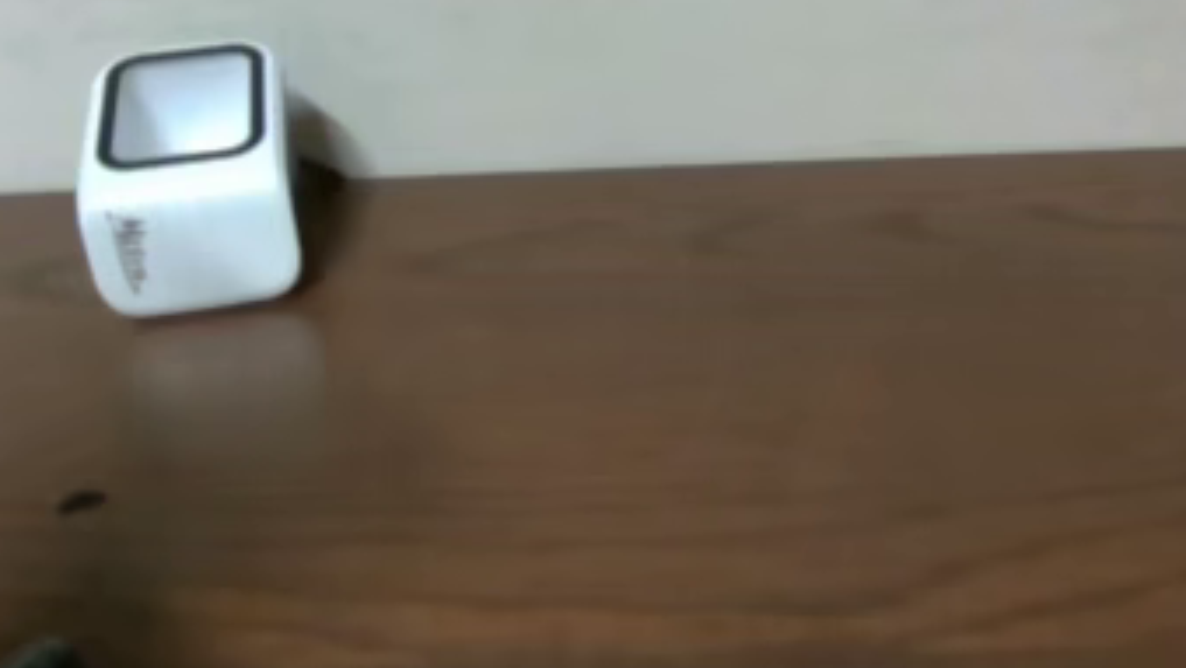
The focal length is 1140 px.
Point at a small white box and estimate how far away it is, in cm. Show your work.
Location: (183, 169)
Edges: (79, 193), (290, 166)
Span in pixels = √((290 − 79)² + (193 − 166)²) = 213 px
Real span ≈ 8.6 cm
Depth = focal length × real span ÷ span in pixels = 1140 × 8.6 ÷ 213 = 46.0 cm
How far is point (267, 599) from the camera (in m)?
0.346
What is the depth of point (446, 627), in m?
0.331
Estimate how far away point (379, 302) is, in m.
0.499
